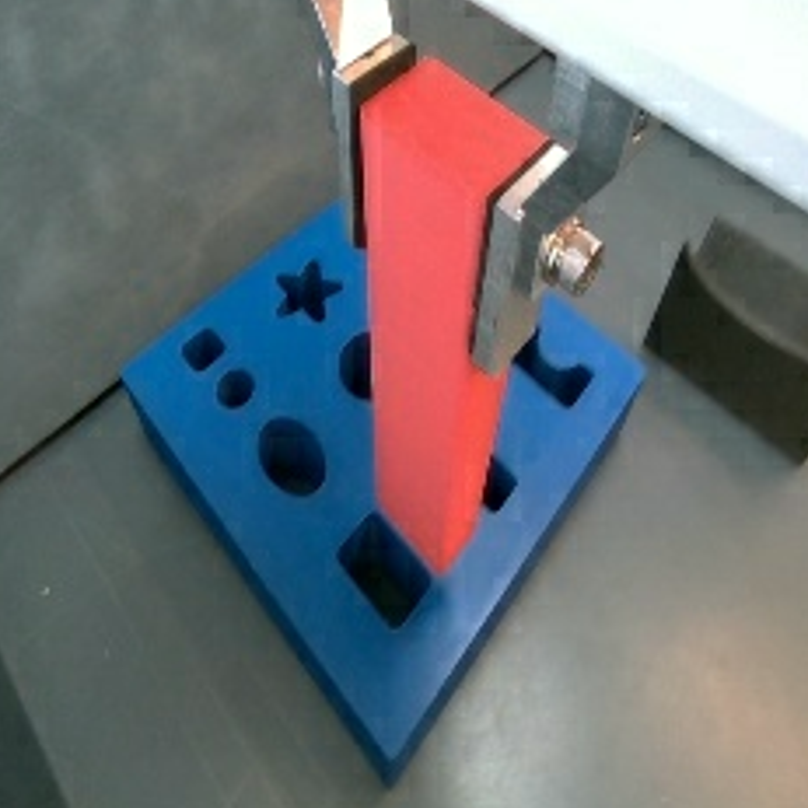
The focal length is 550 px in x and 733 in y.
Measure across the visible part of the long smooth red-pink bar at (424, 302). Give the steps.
Actual size ≈ 14.3 cm
Edges: (390, 518), (460, 79)
Apparent size = √((460 - 390)² + (518 - 79)²) = 445 px
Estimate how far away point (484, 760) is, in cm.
27.3
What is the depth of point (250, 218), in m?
0.429
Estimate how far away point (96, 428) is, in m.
0.365
